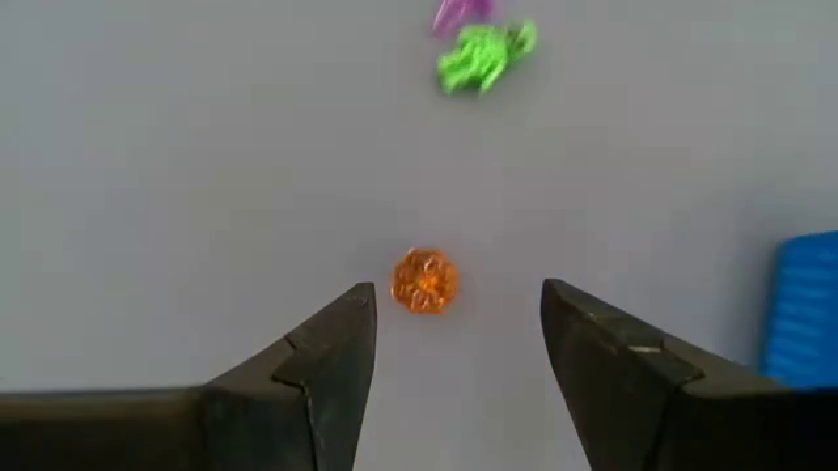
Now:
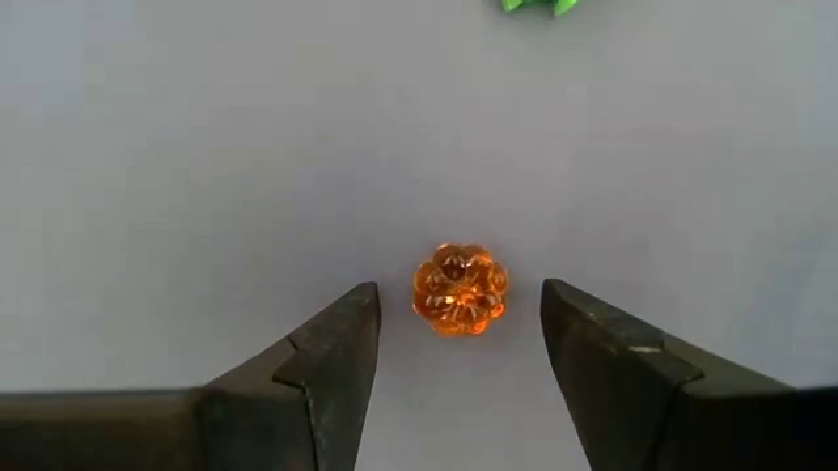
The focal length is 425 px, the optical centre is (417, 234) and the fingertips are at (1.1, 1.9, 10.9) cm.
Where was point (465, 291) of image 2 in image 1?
[427, 281]
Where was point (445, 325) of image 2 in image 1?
[415, 306]
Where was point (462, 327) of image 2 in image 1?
[428, 308]
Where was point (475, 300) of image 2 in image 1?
[435, 288]
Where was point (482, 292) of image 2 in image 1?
[440, 282]
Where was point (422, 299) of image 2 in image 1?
[397, 288]
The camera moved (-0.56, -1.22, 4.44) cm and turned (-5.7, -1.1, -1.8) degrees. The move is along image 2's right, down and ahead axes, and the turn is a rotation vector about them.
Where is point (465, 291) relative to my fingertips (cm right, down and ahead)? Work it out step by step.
In image 1: (427, 281)
Lens distortion: small
With the camera's turn undone = (427, 281) rotated by (5.7, 1.1, 1.8) degrees = (434, 239)
Disparity in y = 239 - 291 = -52 px
Pixels from centre = 239 - 234 = 5 px
Depth = (focal length × move down - pixels from centre × move ahead) / disparity = (425 × (-1.22) - 5 × 4.44) / (-52) = (-518.5 - 22.2) / (-52) = -540.7 / (-52) = 10.4 cm
Right of the camera = (x - centre x) × depth / focal length = (465 - 417) × 10.4 / 425 = 1.2 cm
Down from the camera = (y - centre y) × depth / focal length = (291 - 234) × 10.4 / 425 = 1.4 cm
From the fingertips = (right, down, depth) - fingertips = (1.2, 1.4, 10.4) - (1.1, 1.9, 10.9) = (0.1, -0.5, -0.5) cm
Between the fingers? yes
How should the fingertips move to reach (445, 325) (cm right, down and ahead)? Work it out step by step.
In image 1: (415, 306)
Lens distortion: small
With the camera's turn undone = (415, 306) rotated by (5.7, 1.1, 1.8) degrees = (422, 263)
Disparity in y = 263 - 325 = -62 px
Pixels from centre = 263 - 234 = 29 px
Depth = (focal length × move down - pixels from centre × move ahead) / disparity = (425 × (-1.22) - 29 × 4.44) / (-62) = (-518.5 - 128.76) / (-62) = -647.26 / (-62) = 10.4 cm
Right of the camera = (x - centre x) × depth / focal length = (445 - 417) × 10.4 / 425 = 0.7 cm
Down from the camera = (y - centre y) × depth / focal length = (325 - 234) × 10.4 / 425 = 2.2 cm
From the fingertips = (right, down, depth) - fingertips = (0.7, 2.2, 10.4) - (1.1, 1.9, 10.9) = (-0.4, 0.3, -0.5) cm
Between the fingers? yes
